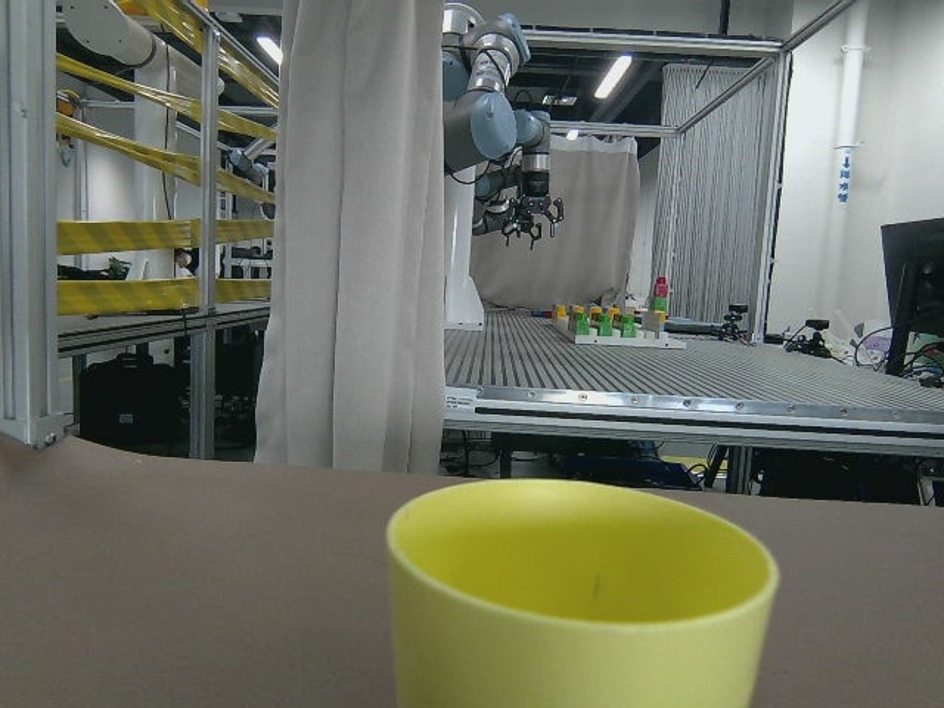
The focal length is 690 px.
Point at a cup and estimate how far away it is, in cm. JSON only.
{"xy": [549, 593], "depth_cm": 19.6}
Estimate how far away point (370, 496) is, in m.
0.427
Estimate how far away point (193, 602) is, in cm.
28.5
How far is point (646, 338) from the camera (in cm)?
183.7
